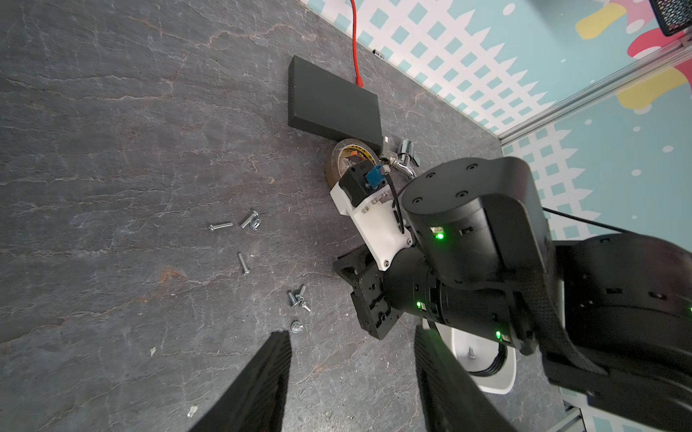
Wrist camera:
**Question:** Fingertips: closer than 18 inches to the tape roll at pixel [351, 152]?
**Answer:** Yes

